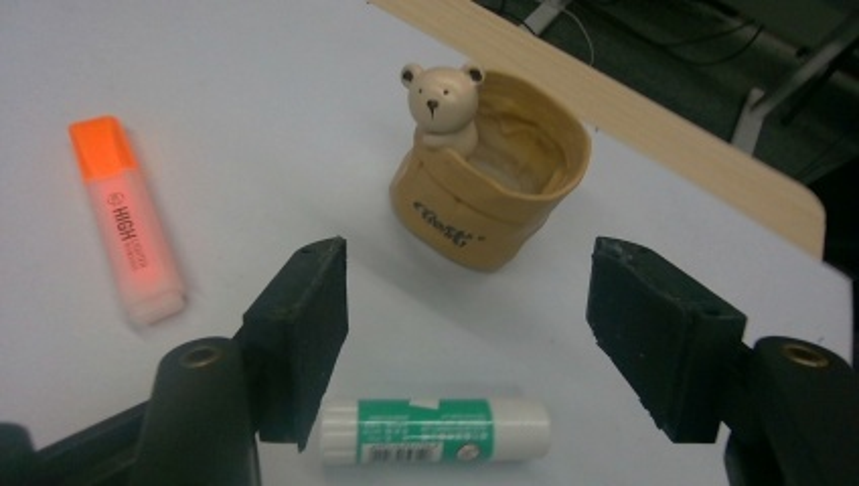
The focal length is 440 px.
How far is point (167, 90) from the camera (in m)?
0.268
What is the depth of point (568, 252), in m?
0.262
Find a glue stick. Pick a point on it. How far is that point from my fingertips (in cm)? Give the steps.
Where the fingertips would meet: pixel (463, 268), depth: about 11.2 cm
Glue stick: pixel (436, 430), depth: about 17.8 cm
Forward = object depth - fingertip depth = 17.8 - 11.2 = 6.6 cm
Right of the fingertips: about -0.6 cm
Down from the fingertips: about 7.0 cm
Total distance = sqrt(forward^2 + right^2 + down^2) = sqrt(6.6^2 + (-0.6)^2 + 7.0^2) = 9.6 cm
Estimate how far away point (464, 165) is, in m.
0.182
